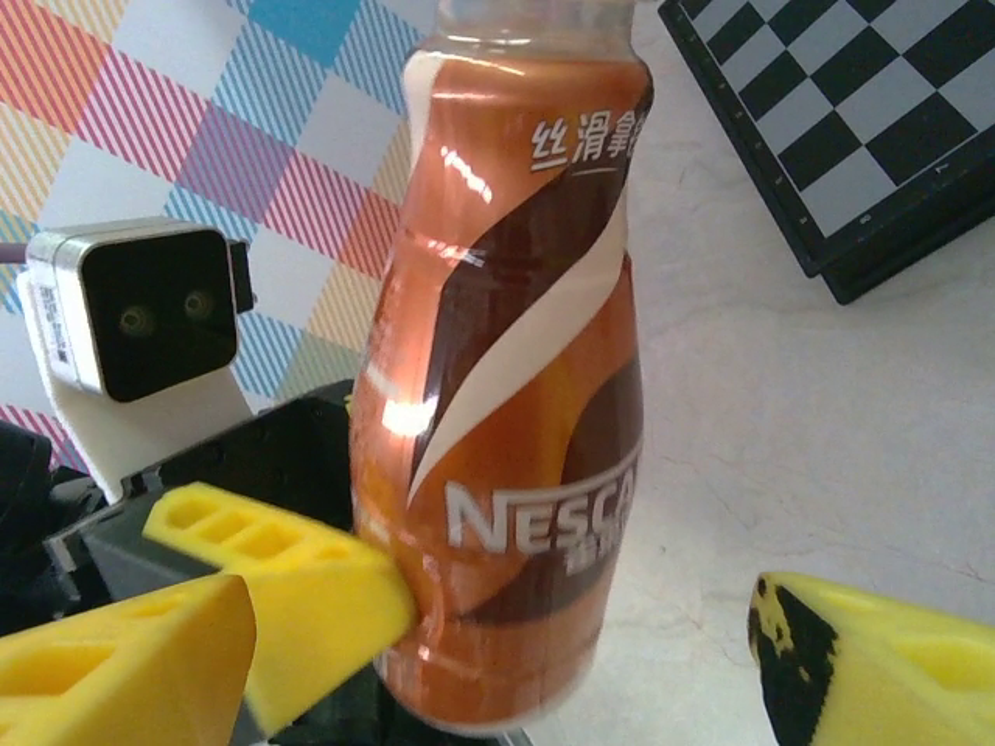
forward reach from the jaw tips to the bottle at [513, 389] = 1.9 centimeters
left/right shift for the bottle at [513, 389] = right: 0.2 centimeters
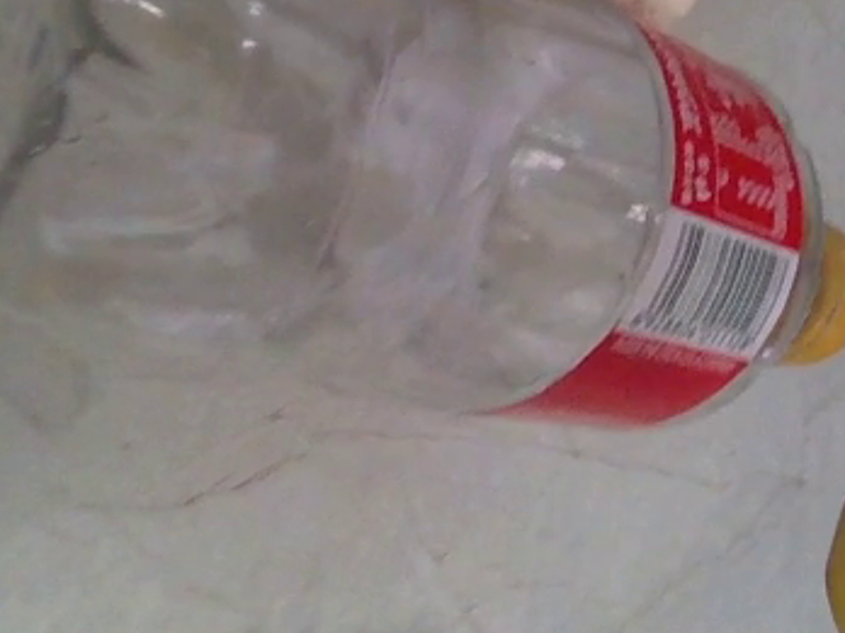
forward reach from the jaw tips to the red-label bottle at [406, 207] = 1.4 centimeters
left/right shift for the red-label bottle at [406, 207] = right: 0.5 centimeters
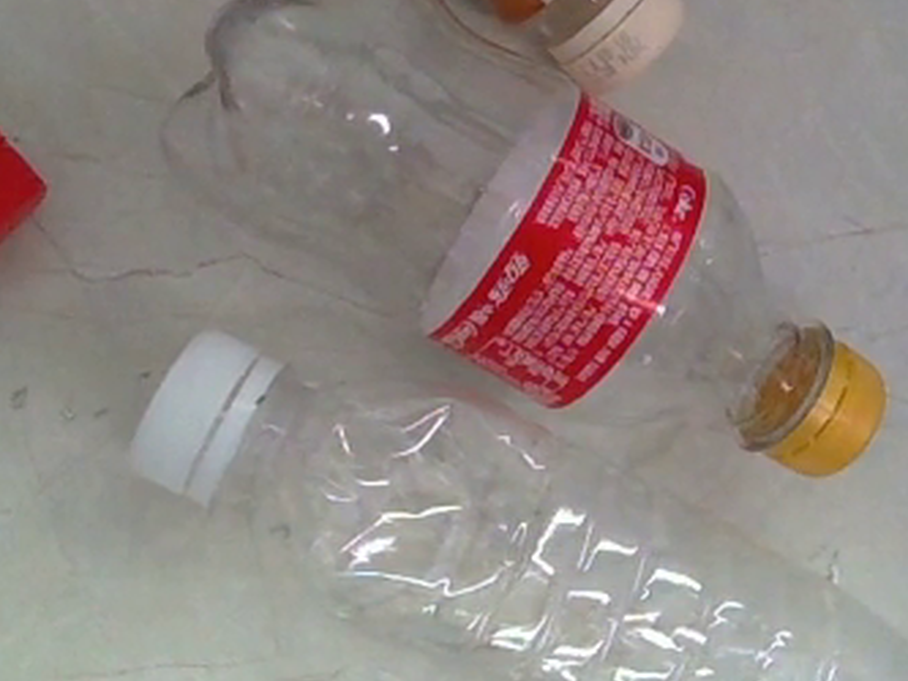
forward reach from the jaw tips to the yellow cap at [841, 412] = 11.5 centimeters
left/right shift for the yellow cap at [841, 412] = right: 7.9 centimeters
